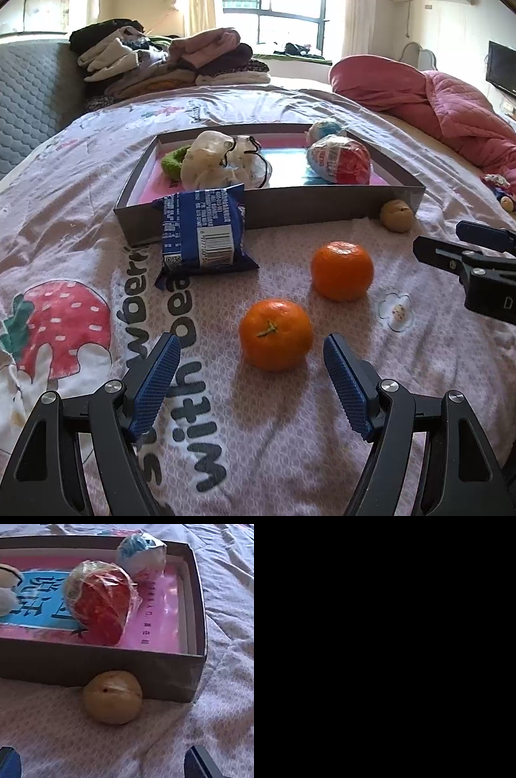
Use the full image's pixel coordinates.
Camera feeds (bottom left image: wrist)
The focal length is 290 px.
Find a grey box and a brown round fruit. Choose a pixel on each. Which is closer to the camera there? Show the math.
Grey box: at (61, 662), depth ≈ 18.2 cm
Brown round fruit: at (112, 697), depth ≈ 16.0 cm
Comparison: 16.0 < 18.2
Answer: brown round fruit
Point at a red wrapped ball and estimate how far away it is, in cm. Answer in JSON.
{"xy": [103, 610], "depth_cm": 19.9}
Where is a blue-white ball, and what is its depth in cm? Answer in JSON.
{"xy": [141, 553], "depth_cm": 24.6}
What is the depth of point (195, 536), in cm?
42.4
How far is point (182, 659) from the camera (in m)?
0.164
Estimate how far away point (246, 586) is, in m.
0.303
